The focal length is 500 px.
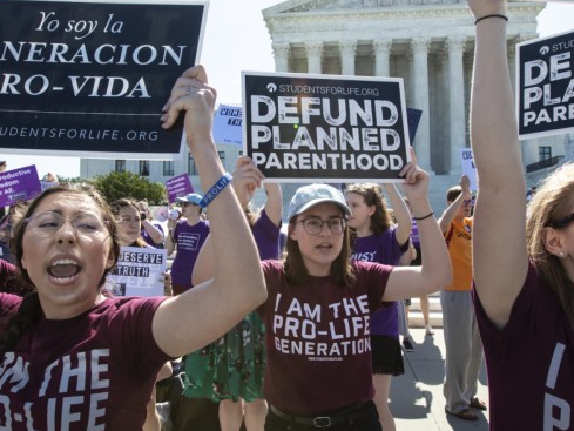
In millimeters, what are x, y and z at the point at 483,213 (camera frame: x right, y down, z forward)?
(595, -7, 1474)

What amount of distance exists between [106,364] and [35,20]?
1684mm

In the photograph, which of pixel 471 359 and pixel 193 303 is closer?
pixel 193 303

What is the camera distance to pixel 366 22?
3936 centimetres

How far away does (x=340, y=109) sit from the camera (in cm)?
347

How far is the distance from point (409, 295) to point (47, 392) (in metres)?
1.77

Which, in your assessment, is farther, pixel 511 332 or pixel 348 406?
pixel 348 406

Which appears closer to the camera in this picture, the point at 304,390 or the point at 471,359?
the point at 304,390

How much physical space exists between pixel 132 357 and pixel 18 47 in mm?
1594

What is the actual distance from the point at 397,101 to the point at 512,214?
7.43 ft

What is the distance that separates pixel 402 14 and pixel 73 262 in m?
41.7

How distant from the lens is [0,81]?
2368 mm

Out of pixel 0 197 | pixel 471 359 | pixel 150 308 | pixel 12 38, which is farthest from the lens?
pixel 0 197

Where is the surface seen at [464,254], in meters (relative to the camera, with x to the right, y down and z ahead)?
(2.01, 0.44, 5.53)

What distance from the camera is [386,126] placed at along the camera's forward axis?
3.45 metres

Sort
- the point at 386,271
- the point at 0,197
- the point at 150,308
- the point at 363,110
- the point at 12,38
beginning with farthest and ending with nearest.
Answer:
1. the point at 0,197
2. the point at 363,110
3. the point at 386,271
4. the point at 12,38
5. the point at 150,308

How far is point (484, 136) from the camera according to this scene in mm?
1461

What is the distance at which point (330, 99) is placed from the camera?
11.5 feet

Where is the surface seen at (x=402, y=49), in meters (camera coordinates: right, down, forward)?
(10.00, -14.37, 42.01)

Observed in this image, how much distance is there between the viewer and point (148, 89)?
2340 millimetres

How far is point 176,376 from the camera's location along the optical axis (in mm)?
5187

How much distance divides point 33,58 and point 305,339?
189 centimetres

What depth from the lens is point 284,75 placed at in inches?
138
